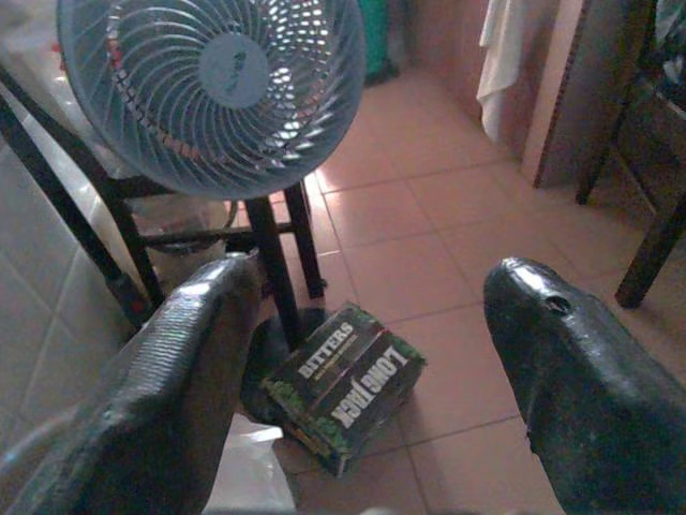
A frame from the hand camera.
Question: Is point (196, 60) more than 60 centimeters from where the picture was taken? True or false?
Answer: False.

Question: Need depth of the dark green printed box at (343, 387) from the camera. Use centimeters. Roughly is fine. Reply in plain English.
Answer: Looks like 70 centimeters.

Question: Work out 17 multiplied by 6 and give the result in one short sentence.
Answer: 17 multiplied by 6 is 102.

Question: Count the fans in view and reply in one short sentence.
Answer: There is one fan in view.

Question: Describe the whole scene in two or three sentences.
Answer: A room with a reddish tiled floor is seen between two dark, shiny gripper fingers. A grey fan stands at the upper left, with a dark printed carton on the floor near its base. Dark wooden furniture is on both sides, and a white cloth hangs in the background.

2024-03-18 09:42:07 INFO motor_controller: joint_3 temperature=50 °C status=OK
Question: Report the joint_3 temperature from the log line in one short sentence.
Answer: The joint_3 temperature is 50 °C.

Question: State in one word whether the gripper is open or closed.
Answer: Open

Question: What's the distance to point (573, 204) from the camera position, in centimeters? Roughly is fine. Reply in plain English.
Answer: The depth is 115 centimeters.

